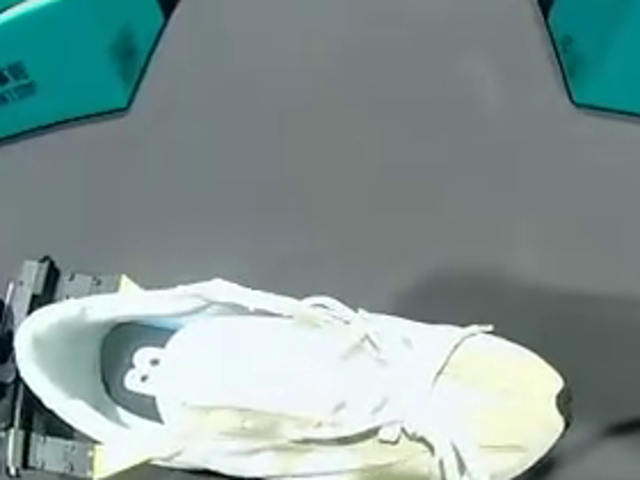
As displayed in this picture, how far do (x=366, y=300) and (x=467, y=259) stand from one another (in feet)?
0.243

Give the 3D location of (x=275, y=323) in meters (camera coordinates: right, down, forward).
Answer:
(-0.020, 0.035, 0.208)

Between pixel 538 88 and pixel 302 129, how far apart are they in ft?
0.675

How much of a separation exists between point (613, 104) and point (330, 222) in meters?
0.267

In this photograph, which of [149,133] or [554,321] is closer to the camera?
[554,321]

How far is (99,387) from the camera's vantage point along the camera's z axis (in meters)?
0.260

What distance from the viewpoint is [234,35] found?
45.4cm

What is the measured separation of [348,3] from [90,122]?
0.274 metres

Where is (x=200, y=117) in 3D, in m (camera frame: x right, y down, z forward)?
(-0.106, -0.107, 0.405)

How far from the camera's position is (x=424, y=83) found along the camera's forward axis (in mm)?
396

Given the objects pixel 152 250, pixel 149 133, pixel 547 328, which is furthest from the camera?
pixel 149 133

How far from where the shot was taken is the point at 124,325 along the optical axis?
270 millimetres

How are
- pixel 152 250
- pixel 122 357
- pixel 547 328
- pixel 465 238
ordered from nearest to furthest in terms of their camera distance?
pixel 122 357
pixel 547 328
pixel 465 238
pixel 152 250

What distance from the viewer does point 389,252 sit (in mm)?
326

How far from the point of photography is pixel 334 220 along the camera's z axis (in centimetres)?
34.2

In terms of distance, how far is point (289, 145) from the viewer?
378 millimetres

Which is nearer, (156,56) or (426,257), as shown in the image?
(426,257)

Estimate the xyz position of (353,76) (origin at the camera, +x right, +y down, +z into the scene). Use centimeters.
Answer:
(2.3, -14.3, 40.7)

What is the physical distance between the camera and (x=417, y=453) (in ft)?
0.665

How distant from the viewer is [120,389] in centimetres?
26.4

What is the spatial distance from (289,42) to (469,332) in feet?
1.092

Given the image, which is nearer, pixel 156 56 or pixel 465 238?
pixel 465 238

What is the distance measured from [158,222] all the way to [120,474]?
18.1cm
